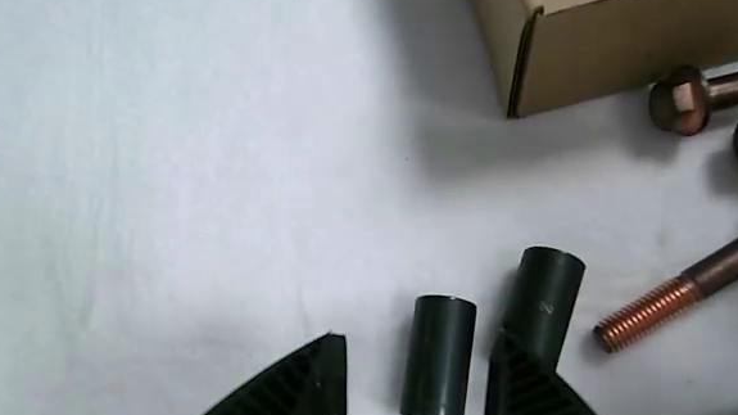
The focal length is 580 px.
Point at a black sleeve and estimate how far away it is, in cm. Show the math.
Position in the image: (437, 356)
Endpoints: (406, 355), (470, 362)
Span in the image = √((470 - 406)² + (362 - 355)²) = 64 px
Actual span ≈ 1.7 cm
Depth = focal length × actual span / span in the image = 580 × 1.7 / 64 = 15.4 cm
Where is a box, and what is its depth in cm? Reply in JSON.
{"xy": [630, 13], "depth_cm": 14.7}
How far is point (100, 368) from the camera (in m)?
0.181
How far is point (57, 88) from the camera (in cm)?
20.8
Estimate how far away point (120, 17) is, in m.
0.212
